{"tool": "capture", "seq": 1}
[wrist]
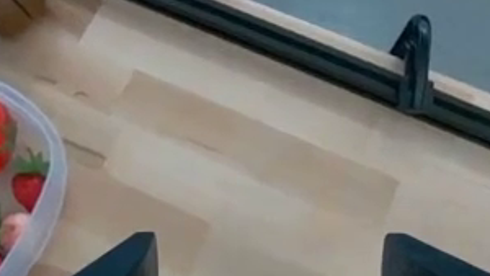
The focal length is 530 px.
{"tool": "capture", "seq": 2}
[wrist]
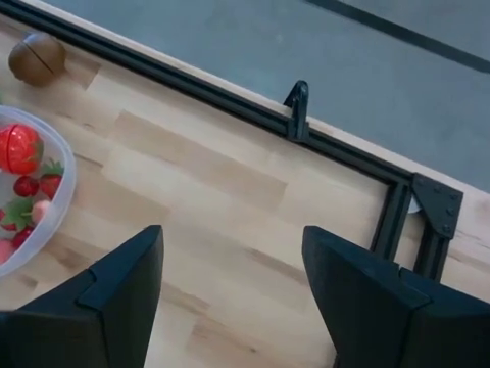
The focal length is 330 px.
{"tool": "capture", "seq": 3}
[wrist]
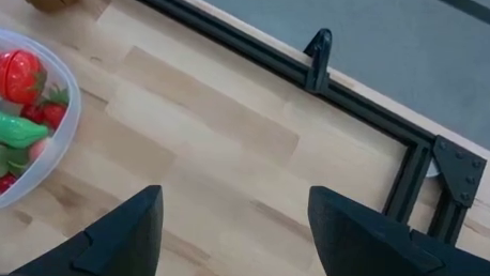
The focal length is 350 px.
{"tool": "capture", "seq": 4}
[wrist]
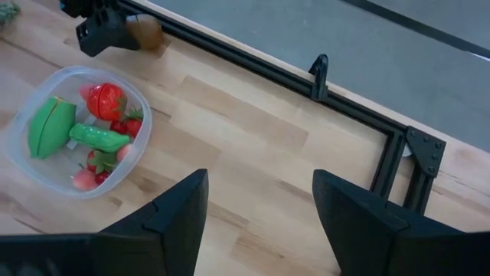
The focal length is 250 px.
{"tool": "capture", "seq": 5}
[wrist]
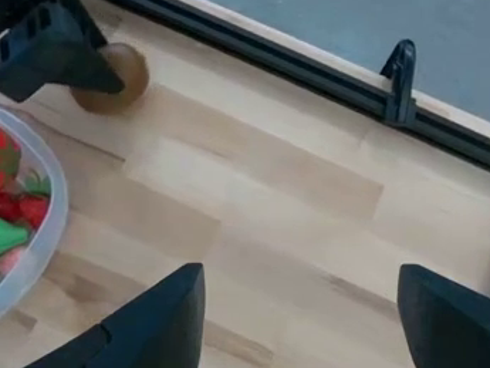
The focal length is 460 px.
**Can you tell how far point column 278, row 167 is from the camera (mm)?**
I'd say 394 millimetres.

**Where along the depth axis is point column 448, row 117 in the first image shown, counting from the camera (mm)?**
It's 396 millimetres away.

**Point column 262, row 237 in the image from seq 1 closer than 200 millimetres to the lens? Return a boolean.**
False

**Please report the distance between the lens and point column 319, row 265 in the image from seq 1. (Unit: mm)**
That's 375 millimetres.

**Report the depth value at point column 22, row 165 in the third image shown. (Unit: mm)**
That's 324 millimetres.

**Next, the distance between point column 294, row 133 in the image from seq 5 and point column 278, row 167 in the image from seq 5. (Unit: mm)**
That's roughly 33 millimetres.

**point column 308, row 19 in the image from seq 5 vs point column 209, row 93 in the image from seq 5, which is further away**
Point column 308, row 19 in the image from seq 5, I'd say.

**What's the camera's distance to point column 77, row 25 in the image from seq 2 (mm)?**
Roughly 406 millimetres from the viewpoint.

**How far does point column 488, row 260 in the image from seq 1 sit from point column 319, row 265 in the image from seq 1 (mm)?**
121 millimetres or so.

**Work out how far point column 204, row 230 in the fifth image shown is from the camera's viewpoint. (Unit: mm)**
It's about 381 millimetres away.

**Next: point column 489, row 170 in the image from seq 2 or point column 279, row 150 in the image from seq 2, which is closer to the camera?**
Point column 279, row 150 in the image from seq 2 is nearer the lens.

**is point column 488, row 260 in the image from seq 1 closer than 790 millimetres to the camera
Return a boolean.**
True

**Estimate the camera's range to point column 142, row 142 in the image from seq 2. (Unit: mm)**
Point column 142, row 142 in the image from seq 2 sits about 392 millimetres away.

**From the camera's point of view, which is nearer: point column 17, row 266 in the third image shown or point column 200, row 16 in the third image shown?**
That's point column 17, row 266 in the third image shown.

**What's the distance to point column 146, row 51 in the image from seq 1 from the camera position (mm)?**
I'd estimate 431 millimetres.

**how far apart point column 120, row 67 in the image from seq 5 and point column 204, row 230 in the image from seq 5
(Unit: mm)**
The distance is about 146 millimetres.

